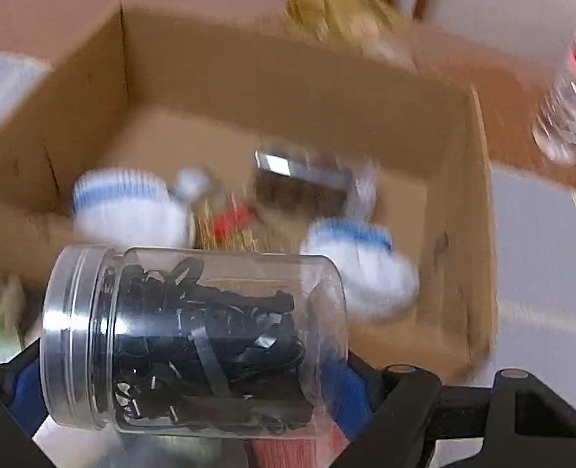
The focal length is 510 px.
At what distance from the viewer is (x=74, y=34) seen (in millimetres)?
490

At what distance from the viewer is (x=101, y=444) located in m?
0.229

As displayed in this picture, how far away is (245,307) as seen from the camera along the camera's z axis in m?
0.113

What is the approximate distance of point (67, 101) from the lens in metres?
0.321

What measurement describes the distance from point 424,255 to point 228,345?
0.289 m

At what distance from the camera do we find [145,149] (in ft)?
1.304

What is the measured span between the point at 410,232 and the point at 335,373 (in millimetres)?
289

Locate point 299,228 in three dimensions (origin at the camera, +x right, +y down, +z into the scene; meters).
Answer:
(0.008, -0.004, 0.369)

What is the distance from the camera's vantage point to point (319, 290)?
123 mm

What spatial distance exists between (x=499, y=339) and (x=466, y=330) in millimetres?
119

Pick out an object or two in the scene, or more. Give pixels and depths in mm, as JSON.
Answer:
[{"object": "jar", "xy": [194, 343], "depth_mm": 107}]

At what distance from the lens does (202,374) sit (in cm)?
10.7

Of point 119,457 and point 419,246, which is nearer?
point 119,457

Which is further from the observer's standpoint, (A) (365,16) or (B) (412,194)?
(A) (365,16)

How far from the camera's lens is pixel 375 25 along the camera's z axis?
1.574 ft

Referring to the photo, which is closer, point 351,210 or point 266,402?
point 266,402

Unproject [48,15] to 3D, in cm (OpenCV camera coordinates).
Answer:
(-26.9, -25.7, 51.2)
